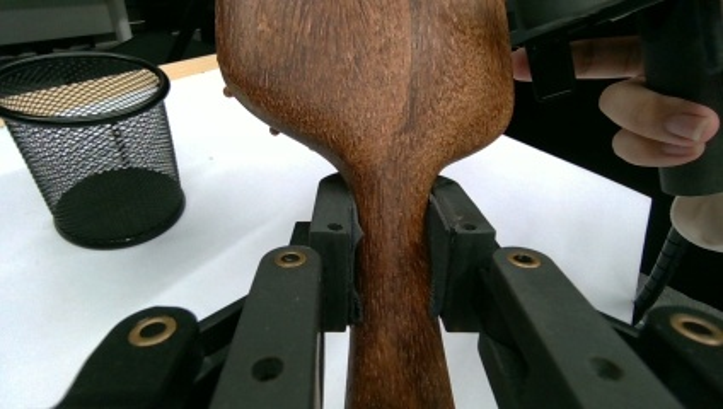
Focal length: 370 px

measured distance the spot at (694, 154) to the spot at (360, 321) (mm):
179
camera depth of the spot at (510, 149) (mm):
443
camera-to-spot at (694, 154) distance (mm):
165
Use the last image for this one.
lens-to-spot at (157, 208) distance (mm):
250
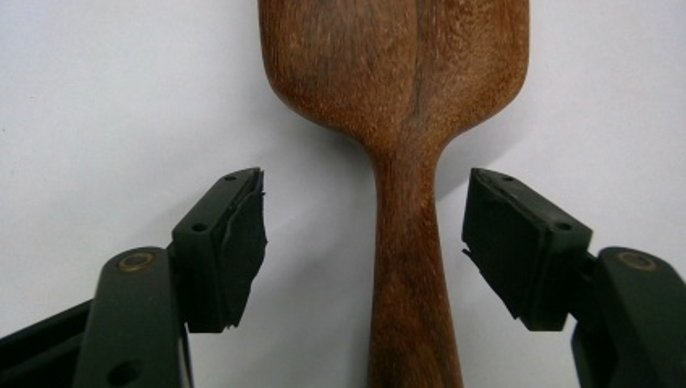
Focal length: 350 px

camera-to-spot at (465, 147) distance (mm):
134
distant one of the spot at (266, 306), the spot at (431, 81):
spot at (266, 306)
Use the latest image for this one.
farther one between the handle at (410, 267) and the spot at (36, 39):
spot at (36, 39)
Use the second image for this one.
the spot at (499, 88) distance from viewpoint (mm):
102
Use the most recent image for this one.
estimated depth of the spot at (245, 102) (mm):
133
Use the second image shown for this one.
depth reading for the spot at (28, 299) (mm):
117
